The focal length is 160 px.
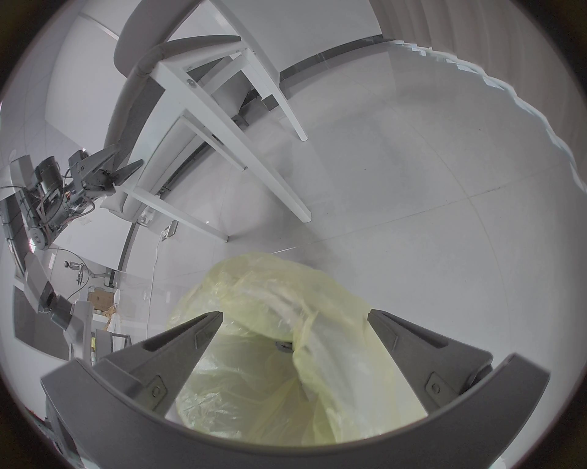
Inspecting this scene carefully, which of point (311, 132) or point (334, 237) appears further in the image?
point (311, 132)

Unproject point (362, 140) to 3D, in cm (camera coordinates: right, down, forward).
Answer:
(20.8, -28.4, 41.3)

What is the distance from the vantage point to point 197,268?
0.579 metres

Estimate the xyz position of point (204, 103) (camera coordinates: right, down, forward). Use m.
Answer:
(-0.119, -0.176, 0.156)

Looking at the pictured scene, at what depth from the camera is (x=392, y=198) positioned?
0.308 m

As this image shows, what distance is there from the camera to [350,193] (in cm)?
36.7

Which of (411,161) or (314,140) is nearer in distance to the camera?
(411,161)

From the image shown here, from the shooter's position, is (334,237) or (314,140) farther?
(314,140)

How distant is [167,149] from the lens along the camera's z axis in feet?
3.275

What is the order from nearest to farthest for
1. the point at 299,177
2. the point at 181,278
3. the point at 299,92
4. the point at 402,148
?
the point at 402,148 < the point at 299,177 < the point at 181,278 < the point at 299,92

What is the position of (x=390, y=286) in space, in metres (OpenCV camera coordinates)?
(0.175, 0.092, 0.251)

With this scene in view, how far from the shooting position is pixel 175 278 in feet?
2.164

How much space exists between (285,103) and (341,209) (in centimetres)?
38.6

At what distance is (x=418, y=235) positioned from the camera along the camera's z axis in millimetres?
254

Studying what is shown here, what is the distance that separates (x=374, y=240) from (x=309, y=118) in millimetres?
638

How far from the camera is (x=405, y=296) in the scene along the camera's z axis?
231 mm

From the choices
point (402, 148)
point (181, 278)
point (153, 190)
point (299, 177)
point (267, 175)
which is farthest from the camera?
point (153, 190)

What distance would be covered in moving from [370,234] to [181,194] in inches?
57.40

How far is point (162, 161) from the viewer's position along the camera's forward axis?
1.069 metres

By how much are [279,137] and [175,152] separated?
1032mm

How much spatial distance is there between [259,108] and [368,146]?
1.184 meters

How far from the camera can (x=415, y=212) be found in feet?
0.891

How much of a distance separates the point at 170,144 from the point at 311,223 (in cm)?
138.6
